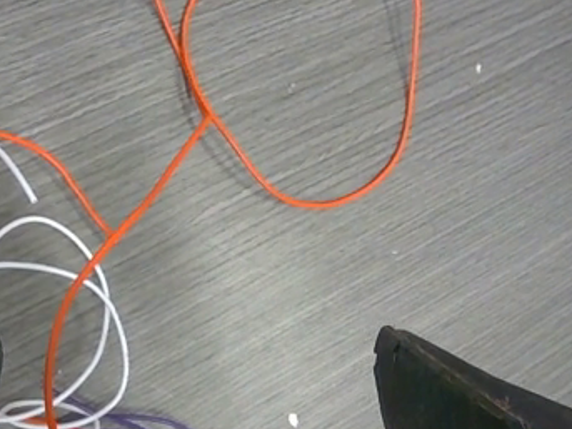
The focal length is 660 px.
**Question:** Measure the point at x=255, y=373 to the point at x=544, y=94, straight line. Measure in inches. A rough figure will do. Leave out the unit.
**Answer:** 7

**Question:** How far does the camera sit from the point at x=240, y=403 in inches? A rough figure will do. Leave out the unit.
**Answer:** 10

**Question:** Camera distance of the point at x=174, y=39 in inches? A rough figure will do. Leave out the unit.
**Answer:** 10

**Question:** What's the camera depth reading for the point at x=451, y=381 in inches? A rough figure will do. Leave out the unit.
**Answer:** 4

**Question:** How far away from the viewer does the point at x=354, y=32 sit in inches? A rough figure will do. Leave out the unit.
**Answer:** 11

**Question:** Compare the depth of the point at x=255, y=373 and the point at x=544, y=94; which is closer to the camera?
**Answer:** point at x=255, y=373

